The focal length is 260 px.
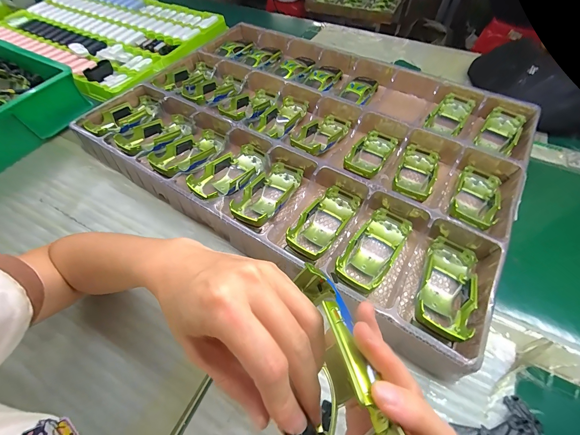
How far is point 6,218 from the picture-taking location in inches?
15.20

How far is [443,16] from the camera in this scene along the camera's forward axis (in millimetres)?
1642

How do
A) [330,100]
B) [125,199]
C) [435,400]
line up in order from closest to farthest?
[435,400], [125,199], [330,100]

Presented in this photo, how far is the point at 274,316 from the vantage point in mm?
132

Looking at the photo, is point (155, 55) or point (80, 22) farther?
point (80, 22)

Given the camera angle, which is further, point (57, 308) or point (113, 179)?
point (113, 179)

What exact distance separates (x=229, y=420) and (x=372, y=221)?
27.9 centimetres

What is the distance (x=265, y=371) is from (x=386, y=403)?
2.04 inches

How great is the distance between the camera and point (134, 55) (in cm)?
62.2

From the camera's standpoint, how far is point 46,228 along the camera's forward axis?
0.38m

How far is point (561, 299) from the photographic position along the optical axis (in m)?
0.44

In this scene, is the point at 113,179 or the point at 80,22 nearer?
the point at 113,179

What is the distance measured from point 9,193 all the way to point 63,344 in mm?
289

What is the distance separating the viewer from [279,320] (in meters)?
0.13

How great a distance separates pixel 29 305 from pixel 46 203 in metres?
0.26

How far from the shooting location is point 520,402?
0.25 metres

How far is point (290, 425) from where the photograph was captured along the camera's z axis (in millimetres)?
124

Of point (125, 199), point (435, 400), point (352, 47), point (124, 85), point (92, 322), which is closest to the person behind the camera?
point (435, 400)

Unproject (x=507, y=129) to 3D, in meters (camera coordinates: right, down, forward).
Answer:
(0.379, -0.153, 0.453)

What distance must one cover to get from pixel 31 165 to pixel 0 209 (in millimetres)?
93

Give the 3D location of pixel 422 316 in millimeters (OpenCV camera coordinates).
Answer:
(129, 96, 253)

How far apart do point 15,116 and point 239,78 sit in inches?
15.36

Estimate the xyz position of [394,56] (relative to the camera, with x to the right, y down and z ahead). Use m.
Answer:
(0.255, -0.392, 0.635)
